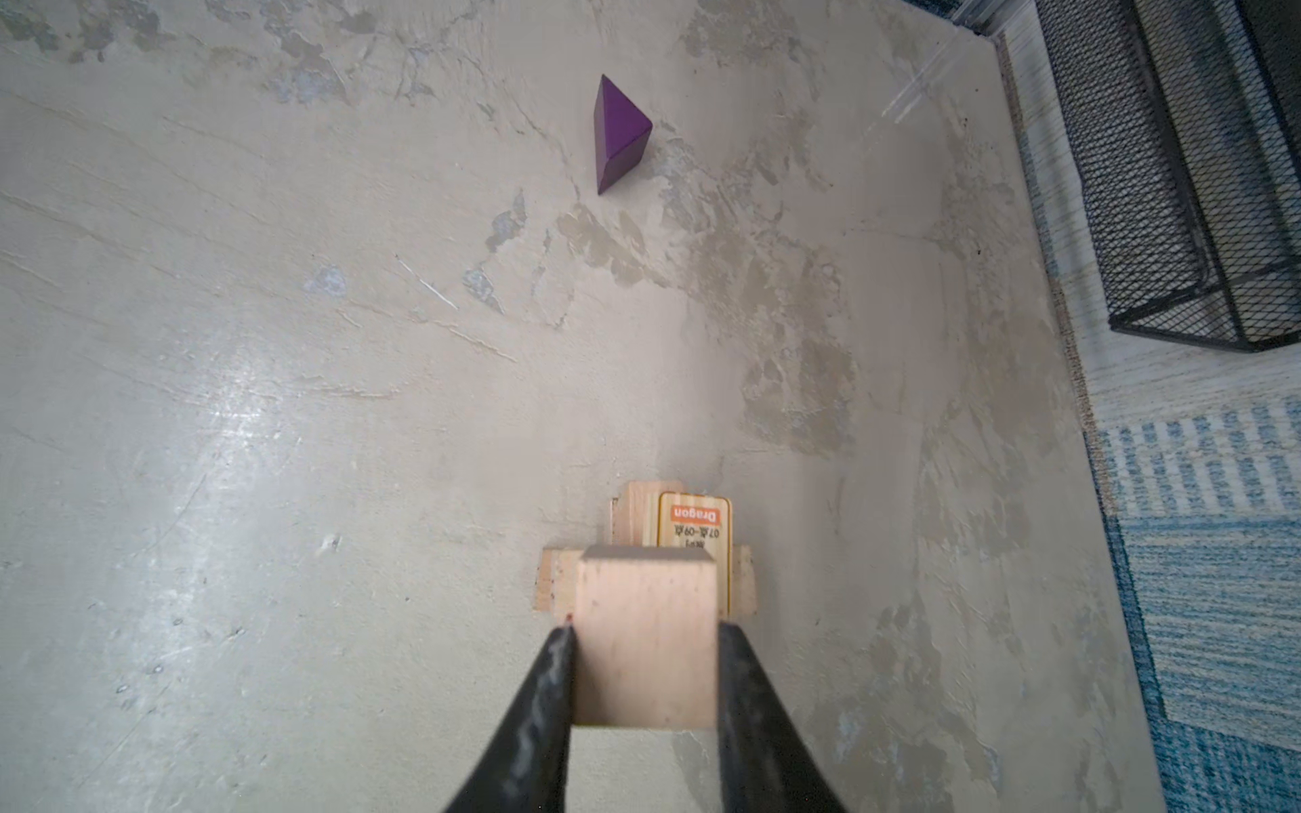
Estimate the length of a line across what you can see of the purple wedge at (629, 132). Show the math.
Real size: about 3.3 cm
Edge pixels: (594, 134), (651, 132)
Size in pixels = sqrt((651 - 594)^2 + (134 - 132)^2) = 57 px
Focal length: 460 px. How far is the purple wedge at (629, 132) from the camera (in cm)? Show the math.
Distance from the camera = focal length * real size / size in pixels = 460 * 3.3 / 57 = 26.6 cm
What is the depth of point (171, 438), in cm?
19.0
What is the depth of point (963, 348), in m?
0.344
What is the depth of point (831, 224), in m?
0.335
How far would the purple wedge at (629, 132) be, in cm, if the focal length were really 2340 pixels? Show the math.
Distance from the camera = focal length * real size / size in pixels = 2340 * 3.3 / 57 = 135.5 cm
